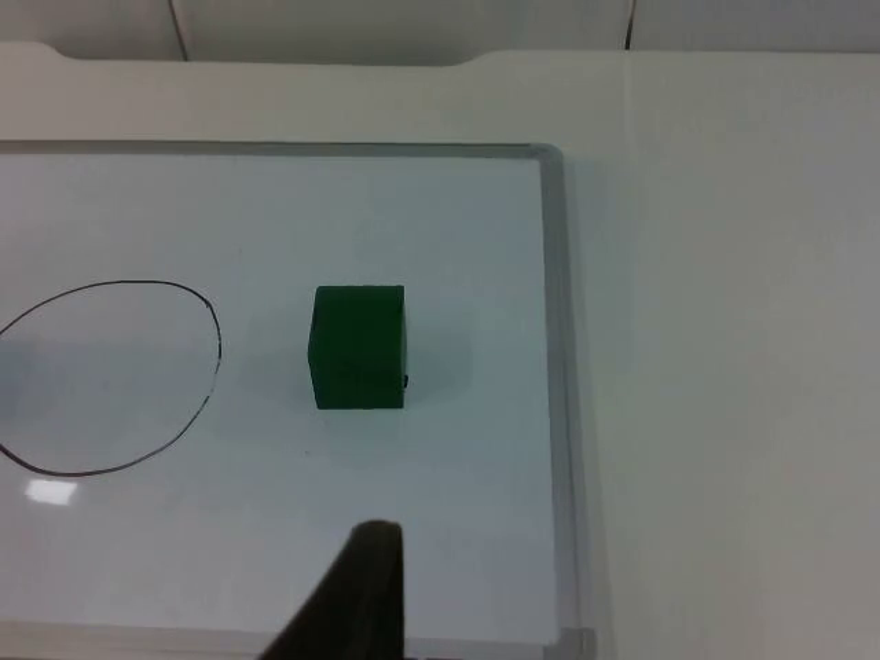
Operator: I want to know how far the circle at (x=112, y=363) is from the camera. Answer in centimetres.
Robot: The circle at (x=112, y=363) sits about 50.2 cm away.
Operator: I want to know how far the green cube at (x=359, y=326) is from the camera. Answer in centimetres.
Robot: The green cube at (x=359, y=326) sits about 44.6 cm away.
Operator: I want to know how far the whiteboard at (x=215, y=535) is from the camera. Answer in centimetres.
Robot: The whiteboard at (x=215, y=535) sits about 42.5 cm away.
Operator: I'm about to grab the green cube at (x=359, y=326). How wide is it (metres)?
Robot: The green cube at (x=359, y=326): about 0.050 m.
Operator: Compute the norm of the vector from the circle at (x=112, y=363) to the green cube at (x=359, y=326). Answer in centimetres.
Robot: Close to 16.3 cm.
